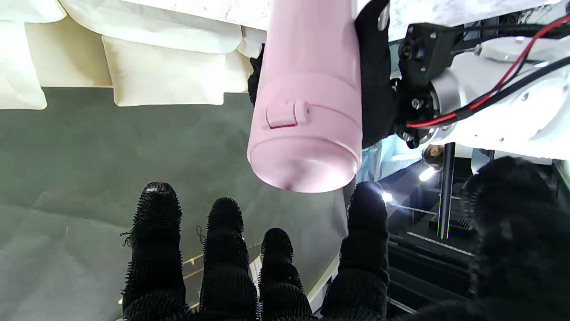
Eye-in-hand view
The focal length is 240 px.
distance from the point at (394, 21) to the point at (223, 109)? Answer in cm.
52.9
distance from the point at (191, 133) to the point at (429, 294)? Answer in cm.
307.0
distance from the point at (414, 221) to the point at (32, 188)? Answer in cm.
459.8
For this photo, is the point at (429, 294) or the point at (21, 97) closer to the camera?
point at (21, 97)
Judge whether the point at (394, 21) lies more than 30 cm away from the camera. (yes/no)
Yes
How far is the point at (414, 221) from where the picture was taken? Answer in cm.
403.8
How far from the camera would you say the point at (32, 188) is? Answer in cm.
43.5
